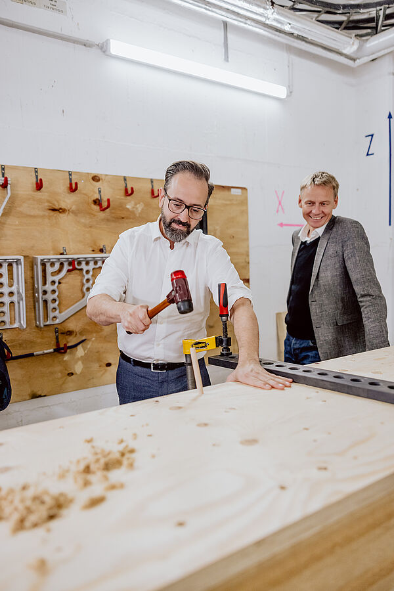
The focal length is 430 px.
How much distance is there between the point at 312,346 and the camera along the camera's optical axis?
2.55m

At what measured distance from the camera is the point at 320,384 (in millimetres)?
1299

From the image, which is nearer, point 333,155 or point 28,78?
point 28,78

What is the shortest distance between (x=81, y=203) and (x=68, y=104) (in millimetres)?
584

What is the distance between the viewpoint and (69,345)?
2537 millimetres

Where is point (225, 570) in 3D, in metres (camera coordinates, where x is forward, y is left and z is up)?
(0.54, -0.04, -0.35)

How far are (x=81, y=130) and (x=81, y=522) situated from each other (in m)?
2.44

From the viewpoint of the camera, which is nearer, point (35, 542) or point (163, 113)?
point (35, 542)

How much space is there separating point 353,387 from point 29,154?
6.89 feet

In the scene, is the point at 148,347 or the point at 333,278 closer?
the point at 148,347

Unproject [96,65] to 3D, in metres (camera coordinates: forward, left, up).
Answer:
(2.65, 0.62, 1.41)

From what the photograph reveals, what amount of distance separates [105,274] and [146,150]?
123 cm

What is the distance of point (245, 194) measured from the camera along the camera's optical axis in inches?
133

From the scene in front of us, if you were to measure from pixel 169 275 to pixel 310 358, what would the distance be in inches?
42.0

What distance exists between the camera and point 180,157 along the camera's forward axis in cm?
304

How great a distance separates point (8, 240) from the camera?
2.33 m

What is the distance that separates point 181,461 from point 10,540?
1.04 ft

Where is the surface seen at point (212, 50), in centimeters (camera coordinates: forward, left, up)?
(318, -11, 181)

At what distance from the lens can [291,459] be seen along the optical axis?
0.80 meters

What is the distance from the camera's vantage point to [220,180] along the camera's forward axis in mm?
3262

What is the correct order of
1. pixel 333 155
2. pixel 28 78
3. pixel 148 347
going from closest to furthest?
pixel 148 347
pixel 28 78
pixel 333 155

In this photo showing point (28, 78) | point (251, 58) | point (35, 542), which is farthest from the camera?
point (251, 58)

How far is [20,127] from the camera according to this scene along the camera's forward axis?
7.78 feet
